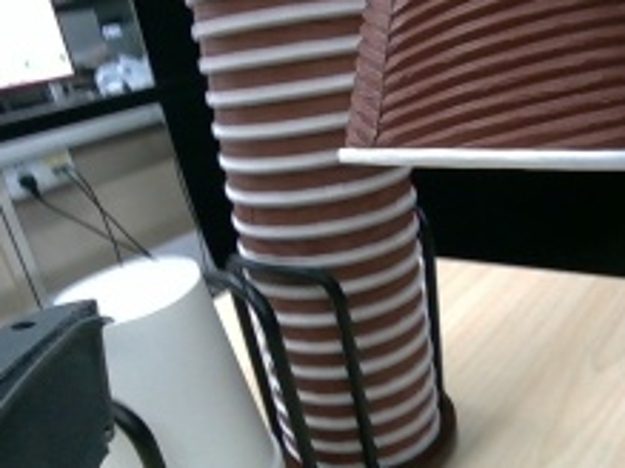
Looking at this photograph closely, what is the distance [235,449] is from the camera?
235 mm

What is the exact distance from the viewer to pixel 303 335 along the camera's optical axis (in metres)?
0.281

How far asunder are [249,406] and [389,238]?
0.307ft

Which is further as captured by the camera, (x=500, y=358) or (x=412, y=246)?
(x=500, y=358)

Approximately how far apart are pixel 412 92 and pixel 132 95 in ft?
3.904

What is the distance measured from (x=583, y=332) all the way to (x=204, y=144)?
1.156 m

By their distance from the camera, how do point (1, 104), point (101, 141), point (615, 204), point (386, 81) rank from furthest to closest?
point (1, 104), point (101, 141), point (615, 204), point (386, 81)

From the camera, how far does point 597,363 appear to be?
365 millimetres

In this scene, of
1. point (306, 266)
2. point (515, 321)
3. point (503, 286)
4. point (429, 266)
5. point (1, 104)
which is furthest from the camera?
point (1, 104)

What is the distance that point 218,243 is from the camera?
153.5 centimetres

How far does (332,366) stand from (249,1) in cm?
15.7

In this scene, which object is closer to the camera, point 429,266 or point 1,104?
point 429,266

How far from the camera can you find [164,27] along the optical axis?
1.317 metres

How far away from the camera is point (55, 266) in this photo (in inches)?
64.27

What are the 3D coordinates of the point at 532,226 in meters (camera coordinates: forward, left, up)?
(1.121, -0.407, 0.013)

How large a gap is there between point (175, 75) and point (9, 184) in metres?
0.507

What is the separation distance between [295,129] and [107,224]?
5.086 feet

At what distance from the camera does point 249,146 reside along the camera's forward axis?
0.264 m

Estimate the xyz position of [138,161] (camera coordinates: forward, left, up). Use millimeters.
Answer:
(1772, 478, 199)

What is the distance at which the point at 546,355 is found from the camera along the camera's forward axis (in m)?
0.385

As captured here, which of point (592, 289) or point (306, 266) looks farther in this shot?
point (592, 289)

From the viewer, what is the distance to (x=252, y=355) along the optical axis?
1.029 ft

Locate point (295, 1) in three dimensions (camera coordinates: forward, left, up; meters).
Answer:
(0.236, 0.006, 0.086)
